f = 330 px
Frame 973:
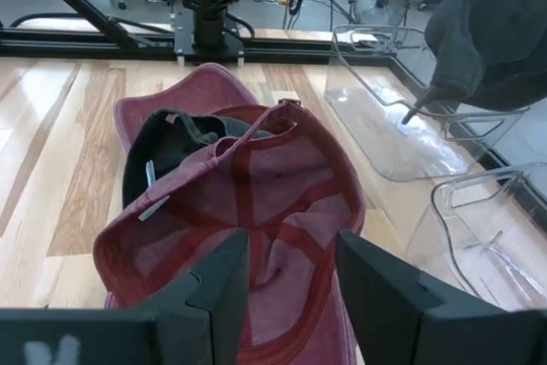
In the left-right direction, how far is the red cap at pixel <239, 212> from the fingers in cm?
3.1 cm to the left, approximately.

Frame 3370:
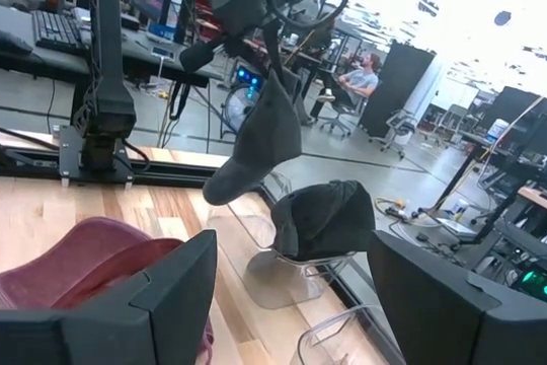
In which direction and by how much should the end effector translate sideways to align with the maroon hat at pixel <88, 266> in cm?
Roughly 23.1 cm to the left.

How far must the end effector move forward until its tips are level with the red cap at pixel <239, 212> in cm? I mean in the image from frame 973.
17.9 cm from the fingertips.

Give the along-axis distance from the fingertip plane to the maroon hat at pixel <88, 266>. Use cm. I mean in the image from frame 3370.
It's 25.7 cm.

